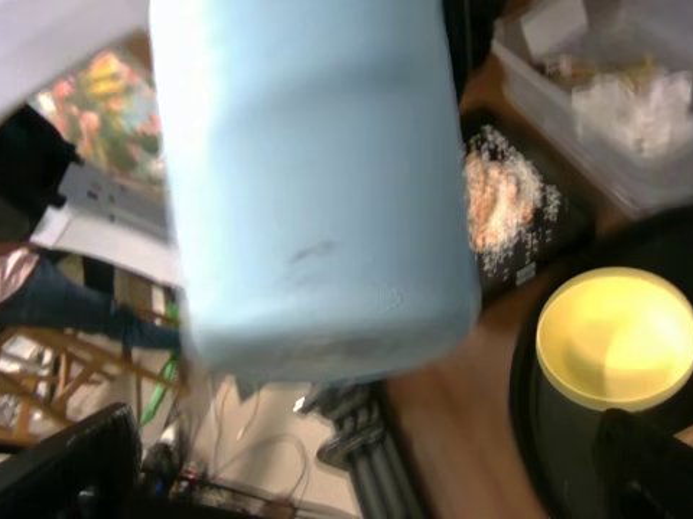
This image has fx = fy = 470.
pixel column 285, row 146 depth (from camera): 3 inches
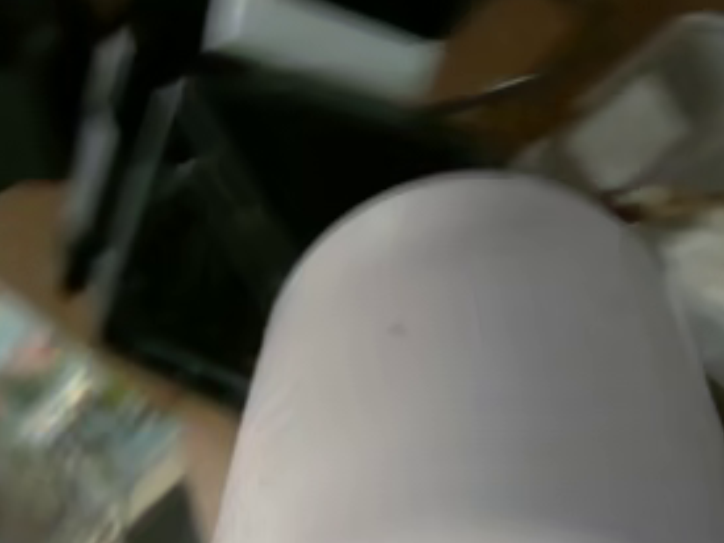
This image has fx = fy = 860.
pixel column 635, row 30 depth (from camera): 36 inches
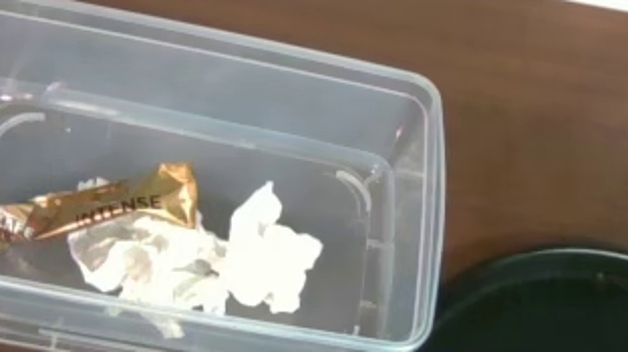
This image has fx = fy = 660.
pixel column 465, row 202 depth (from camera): 20 inches
